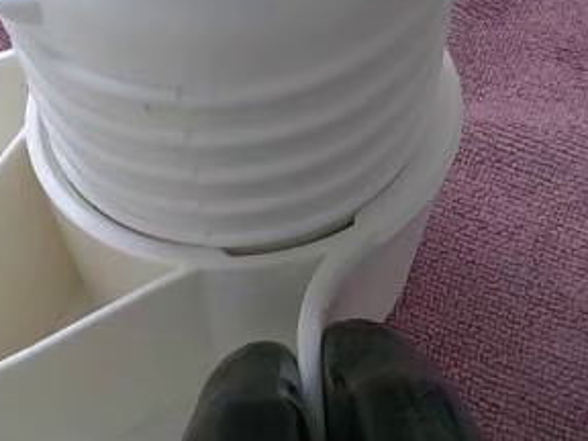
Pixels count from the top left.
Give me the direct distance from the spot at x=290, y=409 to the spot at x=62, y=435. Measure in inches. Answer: 2.6 in.
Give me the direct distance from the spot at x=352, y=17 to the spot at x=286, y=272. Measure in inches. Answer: 1.4 in.
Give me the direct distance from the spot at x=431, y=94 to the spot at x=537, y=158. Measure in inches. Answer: 2.1 in.
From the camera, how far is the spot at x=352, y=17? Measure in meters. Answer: 0.082 m.
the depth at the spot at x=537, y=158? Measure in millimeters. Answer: 155 mm.
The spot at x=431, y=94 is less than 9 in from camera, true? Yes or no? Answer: Yes.
